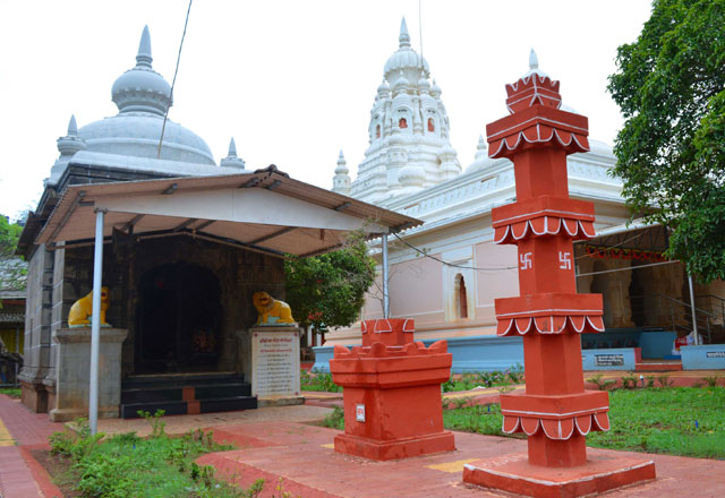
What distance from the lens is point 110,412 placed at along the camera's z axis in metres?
11.0

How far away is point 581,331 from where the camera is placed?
5.15m

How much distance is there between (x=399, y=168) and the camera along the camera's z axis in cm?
3425

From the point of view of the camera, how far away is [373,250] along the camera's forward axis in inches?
1006

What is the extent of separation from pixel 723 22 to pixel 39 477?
11.4m

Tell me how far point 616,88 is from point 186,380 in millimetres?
10186

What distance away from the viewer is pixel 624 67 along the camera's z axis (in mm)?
12352

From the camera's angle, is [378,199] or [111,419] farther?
[378,199]

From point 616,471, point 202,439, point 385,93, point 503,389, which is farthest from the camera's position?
point 385,93

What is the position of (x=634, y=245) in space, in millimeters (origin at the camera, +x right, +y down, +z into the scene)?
(9562, -139, 22094)

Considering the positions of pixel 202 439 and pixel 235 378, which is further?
pixel 235 378

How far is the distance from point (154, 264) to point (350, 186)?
29296 millimetres

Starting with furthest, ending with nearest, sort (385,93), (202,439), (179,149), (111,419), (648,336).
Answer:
(385,93) → (648,336) → (179,149) → (111,419) → (202,439)

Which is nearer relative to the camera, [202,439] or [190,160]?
[202,439]

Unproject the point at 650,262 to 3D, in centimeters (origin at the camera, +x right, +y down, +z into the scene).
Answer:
(1013, 46, 2211)

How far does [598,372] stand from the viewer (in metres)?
16.9

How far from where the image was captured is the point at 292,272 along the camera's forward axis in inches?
893

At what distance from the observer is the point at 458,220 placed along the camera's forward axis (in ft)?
69.2

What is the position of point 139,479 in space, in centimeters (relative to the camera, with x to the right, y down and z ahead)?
(-205, 212, 580)

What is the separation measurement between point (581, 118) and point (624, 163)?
7.14 metres

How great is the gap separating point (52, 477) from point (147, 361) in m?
6.24

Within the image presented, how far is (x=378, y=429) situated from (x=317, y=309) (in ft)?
57.6

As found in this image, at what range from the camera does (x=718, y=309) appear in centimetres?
2356
